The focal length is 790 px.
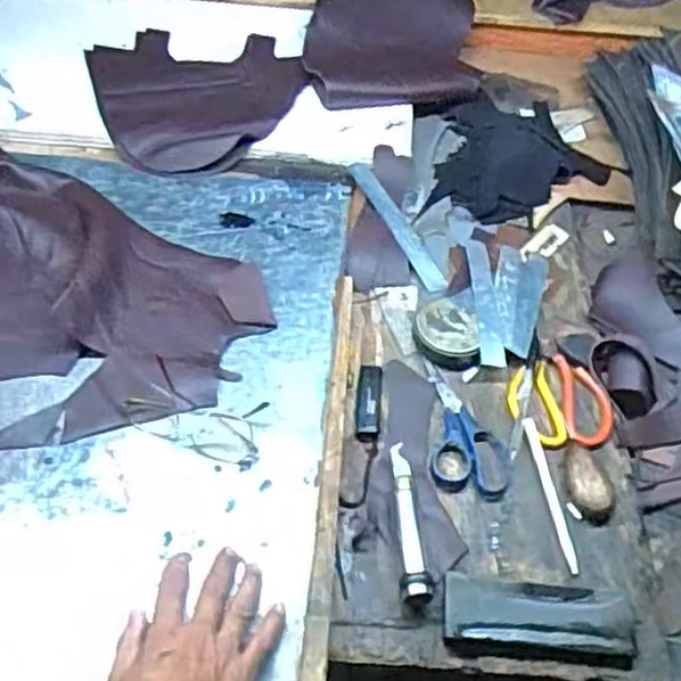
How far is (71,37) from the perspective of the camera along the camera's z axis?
3.608 ft

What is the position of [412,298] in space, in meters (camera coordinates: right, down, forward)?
(0.079, -0.046, 0.870)

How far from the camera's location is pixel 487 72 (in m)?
1.12

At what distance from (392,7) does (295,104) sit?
0.774 feet

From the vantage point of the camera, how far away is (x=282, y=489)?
0.68m

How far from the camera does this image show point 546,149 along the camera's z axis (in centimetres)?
103.3

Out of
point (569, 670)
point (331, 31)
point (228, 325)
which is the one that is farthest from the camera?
point (331, 31)

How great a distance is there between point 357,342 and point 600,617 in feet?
1.09

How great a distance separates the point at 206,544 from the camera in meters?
0.65

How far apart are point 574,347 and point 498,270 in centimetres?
12.6

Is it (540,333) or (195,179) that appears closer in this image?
(540,333)

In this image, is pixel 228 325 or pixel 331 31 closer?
pixel 228 325

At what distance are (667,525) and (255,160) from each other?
60.0 cm

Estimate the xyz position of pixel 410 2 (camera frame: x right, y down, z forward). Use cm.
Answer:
(10.1, -48.8, 111.5)

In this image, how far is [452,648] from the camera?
0.63 metres

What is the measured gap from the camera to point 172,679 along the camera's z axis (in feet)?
1.75

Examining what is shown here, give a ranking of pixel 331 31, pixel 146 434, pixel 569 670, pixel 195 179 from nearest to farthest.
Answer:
pixel 569 670 → pixel 146 434 → pixel 195 179 → pixel 331 31

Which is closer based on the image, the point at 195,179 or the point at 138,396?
the point at 138,396

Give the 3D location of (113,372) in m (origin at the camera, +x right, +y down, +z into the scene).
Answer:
(-0.213, 0.030, 0.748)

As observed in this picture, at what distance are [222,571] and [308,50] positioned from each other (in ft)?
2.36

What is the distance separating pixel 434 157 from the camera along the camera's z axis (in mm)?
995

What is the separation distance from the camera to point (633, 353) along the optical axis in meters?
0.79

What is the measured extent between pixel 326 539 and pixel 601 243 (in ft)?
1.73
